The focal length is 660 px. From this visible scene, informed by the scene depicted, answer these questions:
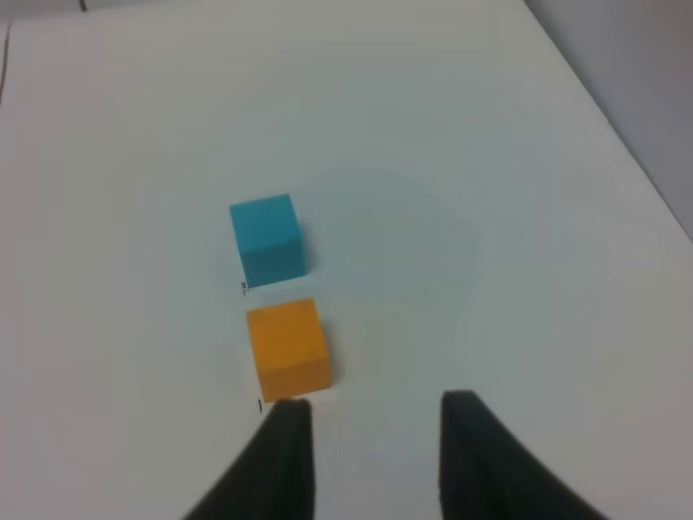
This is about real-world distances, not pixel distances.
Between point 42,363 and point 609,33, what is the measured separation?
0.49m

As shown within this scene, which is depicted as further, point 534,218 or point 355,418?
point 534,218

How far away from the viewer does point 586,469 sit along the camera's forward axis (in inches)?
14.61

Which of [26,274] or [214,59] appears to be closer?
[26,274]

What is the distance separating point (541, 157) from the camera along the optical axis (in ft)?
1.74

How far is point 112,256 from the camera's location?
46.4 centimetres

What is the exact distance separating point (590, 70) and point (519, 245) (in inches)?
8.34

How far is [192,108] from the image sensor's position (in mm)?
565

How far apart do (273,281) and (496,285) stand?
0.500 feet

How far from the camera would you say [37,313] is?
1.423 ft

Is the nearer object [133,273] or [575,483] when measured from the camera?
[575,483]

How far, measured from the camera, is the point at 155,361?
413 millimetres

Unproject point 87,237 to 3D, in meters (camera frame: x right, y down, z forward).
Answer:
(-0.187, -0.017, 0.475)

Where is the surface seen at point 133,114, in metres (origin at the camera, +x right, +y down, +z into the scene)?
(-0.182, -0.124, 0.561)

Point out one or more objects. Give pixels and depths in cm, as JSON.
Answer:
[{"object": "light blue cube", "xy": [266, 237], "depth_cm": 41.8}, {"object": "orange cube", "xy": [285, 349], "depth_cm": 36.9}]

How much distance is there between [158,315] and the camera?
43.4 cm

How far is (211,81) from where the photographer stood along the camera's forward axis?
589 millimetres

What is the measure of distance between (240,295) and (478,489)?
1.201 ft
